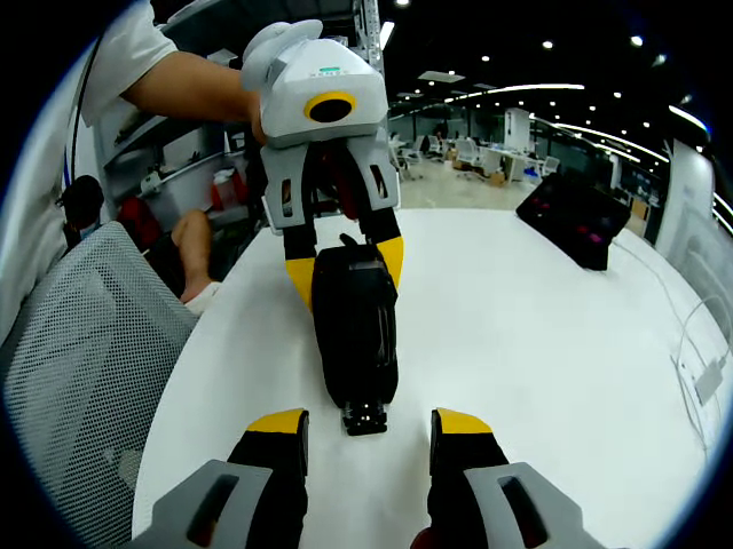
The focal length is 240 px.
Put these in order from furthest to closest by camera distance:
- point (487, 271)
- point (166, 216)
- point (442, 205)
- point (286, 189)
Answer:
point (442, 205)
point (166, 216)
point (487, 271)
point (286, 189)

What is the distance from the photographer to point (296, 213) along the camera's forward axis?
155mm

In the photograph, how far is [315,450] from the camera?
0.125 metres

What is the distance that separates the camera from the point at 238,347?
0.647 ft

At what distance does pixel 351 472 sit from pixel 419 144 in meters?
5.547

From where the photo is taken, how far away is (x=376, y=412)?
131mm

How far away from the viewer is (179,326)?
215 mm

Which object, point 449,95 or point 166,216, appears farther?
point 449,95

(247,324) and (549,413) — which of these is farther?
(247,324)

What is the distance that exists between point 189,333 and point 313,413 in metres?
0.195

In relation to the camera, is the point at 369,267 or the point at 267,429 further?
the point at 369,267

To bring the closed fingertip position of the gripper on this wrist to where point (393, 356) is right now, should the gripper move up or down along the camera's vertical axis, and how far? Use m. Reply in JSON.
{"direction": "up", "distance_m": 0.025}

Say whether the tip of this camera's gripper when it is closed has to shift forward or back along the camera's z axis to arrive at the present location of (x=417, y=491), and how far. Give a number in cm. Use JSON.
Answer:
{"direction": "back", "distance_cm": 2.5}

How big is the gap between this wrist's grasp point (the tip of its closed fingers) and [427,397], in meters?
0.046

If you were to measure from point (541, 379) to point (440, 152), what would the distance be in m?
5.340

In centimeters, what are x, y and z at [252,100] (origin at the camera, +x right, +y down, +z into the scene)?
(-10.4, -17.1, 14.6)

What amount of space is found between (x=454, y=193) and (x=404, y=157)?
5.769ft

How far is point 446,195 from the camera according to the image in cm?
279.8

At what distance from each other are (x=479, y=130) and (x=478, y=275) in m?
5.871

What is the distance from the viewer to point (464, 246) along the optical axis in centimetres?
31.9

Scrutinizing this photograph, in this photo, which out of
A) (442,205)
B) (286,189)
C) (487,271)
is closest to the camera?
(286,189)

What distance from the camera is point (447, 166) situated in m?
4.213

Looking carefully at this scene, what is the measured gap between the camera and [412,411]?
14.4 cm

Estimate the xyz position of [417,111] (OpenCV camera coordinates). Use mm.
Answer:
(1090, -4092, 4306)

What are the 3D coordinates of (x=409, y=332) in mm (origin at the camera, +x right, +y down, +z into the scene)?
(34, 35, 202)

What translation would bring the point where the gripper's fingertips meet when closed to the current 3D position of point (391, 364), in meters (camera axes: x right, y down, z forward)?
(0.008, -0.020, 0.008)

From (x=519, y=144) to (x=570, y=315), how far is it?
5.829 m
